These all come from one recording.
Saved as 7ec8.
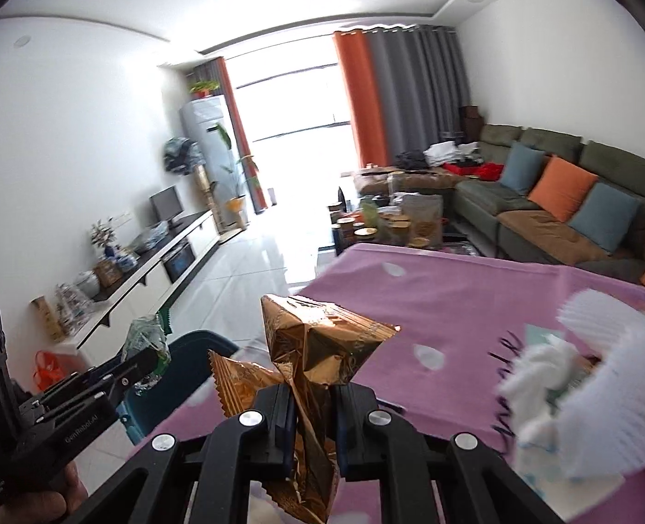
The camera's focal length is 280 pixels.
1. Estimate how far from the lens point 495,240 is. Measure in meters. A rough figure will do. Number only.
1.6
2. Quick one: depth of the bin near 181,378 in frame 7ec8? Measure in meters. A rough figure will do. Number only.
0.4
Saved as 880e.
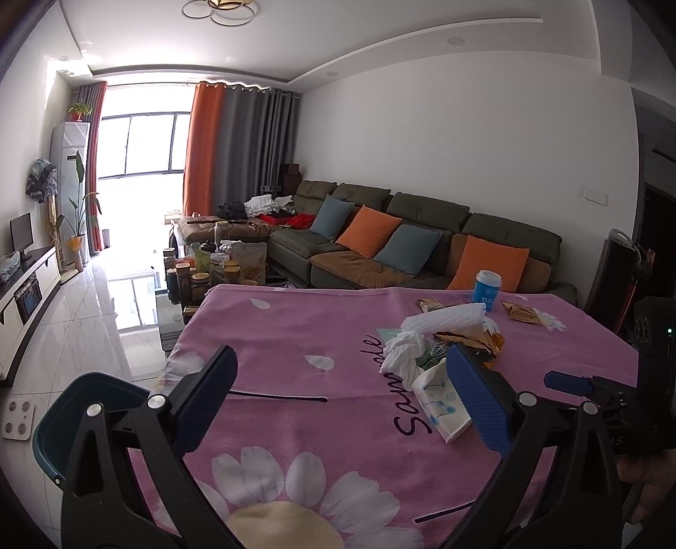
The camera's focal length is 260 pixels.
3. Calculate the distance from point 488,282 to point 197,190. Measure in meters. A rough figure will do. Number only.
3.7
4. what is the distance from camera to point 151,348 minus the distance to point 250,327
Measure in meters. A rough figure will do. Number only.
0.9
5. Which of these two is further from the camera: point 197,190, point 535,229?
point 197,190
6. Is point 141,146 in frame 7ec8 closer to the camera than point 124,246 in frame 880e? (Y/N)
Y
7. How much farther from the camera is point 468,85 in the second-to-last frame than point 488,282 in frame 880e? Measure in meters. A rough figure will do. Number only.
2.4
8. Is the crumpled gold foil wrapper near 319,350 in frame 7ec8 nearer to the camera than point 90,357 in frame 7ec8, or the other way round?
crumpled gold foil wrapper near 319,350 in frame 7ec8
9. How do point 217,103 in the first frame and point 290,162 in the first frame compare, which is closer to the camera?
point 217,103 in the first frame
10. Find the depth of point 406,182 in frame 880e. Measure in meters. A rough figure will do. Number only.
2.2
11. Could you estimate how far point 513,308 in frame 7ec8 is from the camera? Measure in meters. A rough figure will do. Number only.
0.3
